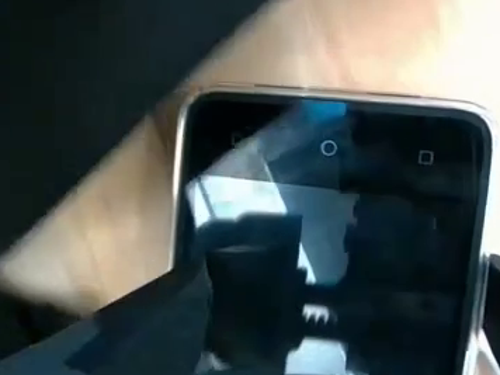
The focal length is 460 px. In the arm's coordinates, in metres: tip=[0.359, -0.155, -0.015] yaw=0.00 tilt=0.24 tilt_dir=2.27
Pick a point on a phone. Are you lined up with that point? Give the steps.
Phone: pixel (330, 250)
Spot straight below the gripper: (347, 278)
Offset right in the picture ~ -0.004 m
Offset up in the picture ~ 0.008 m
Picture right, in the arm's axes = (cos(yaw), sin(yaw)) = (cos(0.00), sin(0.00)) = (1.000, 0.000)
Picture up, in the arm's axes = (-sin(yaw), cos(yaw)) = (0.000, 1.000)
Move = offset right * picture right + offset up * picture up = -0.004 * (1.000, 0.000) + 0.008 * (0.000, 1.000) = (-0.004, 0.008) m
New position = tip + move = (0.359, -0.155) + (-0.004, 0.008) = (0.355, -0.147) m
Distance to move = sqrt((-0.004)**2 + 0.008**2) = 0.009 m
Lined up (within 0.02 m)? 0.009 < 0.02, so yes
